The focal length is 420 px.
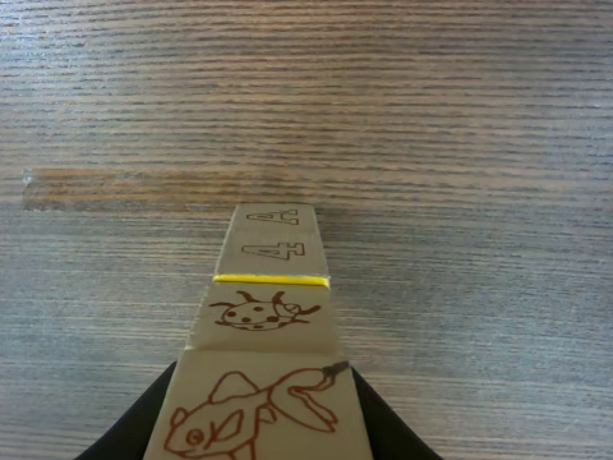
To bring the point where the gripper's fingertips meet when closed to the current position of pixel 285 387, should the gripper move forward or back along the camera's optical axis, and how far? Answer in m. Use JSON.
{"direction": "back", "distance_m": 0.026}

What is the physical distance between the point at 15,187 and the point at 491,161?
0.596 ft

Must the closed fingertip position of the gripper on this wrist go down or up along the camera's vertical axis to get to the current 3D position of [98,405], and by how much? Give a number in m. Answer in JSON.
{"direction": "down", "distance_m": 0.053}

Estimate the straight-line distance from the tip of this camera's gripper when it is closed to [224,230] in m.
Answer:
0.080

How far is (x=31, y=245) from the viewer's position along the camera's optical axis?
0.161m

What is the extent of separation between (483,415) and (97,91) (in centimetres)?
21.9

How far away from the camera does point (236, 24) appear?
135 millimetres

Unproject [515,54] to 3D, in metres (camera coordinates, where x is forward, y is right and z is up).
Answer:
(0.145, 0.069, 0.058)

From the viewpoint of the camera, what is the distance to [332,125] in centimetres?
15.0

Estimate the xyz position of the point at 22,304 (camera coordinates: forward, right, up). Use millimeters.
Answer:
(171, -126, -33)

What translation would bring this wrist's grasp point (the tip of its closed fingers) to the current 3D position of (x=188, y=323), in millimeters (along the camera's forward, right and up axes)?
(84, -42, -7)

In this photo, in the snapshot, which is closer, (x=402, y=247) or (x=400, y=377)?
(x=402, y=247)

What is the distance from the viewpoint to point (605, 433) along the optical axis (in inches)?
8.30

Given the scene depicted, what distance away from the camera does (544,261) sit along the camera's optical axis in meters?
0.175

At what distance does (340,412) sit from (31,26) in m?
0.154

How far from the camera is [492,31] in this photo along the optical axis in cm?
14.1

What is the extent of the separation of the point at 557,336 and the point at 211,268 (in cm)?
15.1

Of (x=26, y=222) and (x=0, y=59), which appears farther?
(x=26, y=222)

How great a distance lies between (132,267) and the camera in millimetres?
167

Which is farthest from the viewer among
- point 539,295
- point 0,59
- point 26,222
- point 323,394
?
point 539,295

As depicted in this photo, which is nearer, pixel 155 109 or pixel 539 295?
pixel 155 109

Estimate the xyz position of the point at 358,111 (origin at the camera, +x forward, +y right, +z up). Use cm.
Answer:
(14.9, 1.8, 4.2)

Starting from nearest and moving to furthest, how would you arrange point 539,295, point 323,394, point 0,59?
point 323,394
point 0,59
point 539,295

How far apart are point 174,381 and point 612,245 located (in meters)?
0.177

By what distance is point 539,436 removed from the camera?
21.0 cm

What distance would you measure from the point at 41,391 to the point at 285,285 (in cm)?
16.7

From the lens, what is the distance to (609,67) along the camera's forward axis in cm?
14.8
